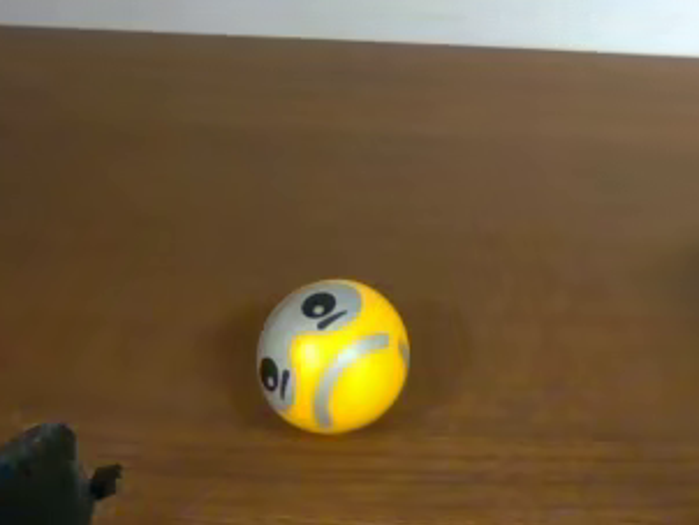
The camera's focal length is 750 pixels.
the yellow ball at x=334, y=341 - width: 5.6 cm
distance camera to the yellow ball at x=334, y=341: 26.8 cm
